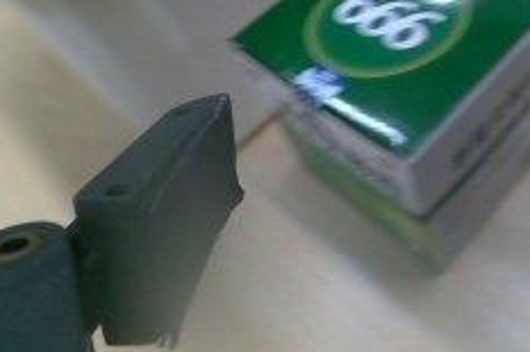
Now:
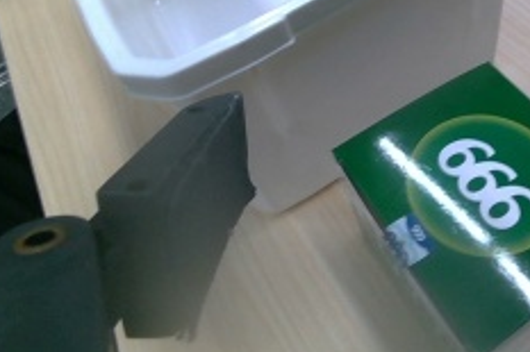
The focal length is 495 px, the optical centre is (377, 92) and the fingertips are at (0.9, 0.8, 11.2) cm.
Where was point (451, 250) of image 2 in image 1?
[362, 79]
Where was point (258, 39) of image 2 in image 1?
out of view
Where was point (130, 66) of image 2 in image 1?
out of view
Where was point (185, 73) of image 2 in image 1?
out of view
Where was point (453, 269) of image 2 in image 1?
[366, 88]
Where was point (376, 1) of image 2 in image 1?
out of view
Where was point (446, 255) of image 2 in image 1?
[359, 83]
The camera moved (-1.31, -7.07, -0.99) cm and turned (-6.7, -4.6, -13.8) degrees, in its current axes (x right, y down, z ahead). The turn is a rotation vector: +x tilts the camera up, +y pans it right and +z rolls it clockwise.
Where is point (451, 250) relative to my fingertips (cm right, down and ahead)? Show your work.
Match in image 1: (362, 79)
Lens distortion: small
Corrected for the turn = (362, 79) rotated by (6.7, 4.6, 13.8) degrees = (412, 23)
Parallax in y = 23 - 250 = -227 px
Pixels from centre = 23 - 92 = -69 px
Depth = (focal length * move down - pixels from centre * move ahead) / parallax = (495 * (-7.07) - (-69) * (-0.99)) / (-227) = (-3499.65 - 68.31) / (-227) = -3567.96 / (-227) = 15.7 cm
Right of the camera = (x - centre x) * depth / focal length = (451 - 377) * 15.7 / 495 = 2.3 cm
Down from the camera = (y - centre y) * depth / focal length = (250 - 92) * 15.7 / 495 = 5.0 cm
From the fingertips = (right, down, depth) - fingertips = (2.3, 5.0, 15.7) - (0.9, 0.8, 11.2) = (1.4, 4.2, 4.5) cm
Is that point where the fingertips would close? no
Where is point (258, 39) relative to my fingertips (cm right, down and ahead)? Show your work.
Match in image 1: out of view, so can't triangulate
Estimated depth ~ 15.4 cm
Right of the camera = (x - centre x) * depth / focal length = (258 - 377) * 15.4 / 495 = -3.7 cm
Down from the camera = (y - centre y) * depth / focal length = (39 - 92) * 15.4 / 495 = -1.6 cm
From the fingertips = (right, down, depth) - fingertips = (-3.7, -1.6, 15.4) - (0.9, 0.8, 11.2) = (-4.6, -2.4, 4.2) cm
Is that point where the fingertips would close? no
